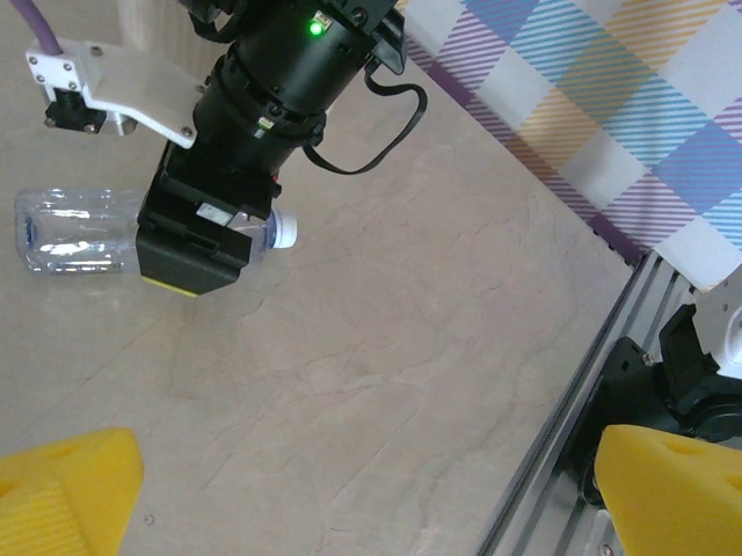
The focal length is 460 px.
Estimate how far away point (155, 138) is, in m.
0.403
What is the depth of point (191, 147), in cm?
24.2
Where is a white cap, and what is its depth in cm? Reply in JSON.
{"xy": [286, 226], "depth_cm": 35.6}
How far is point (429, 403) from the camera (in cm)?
37.0
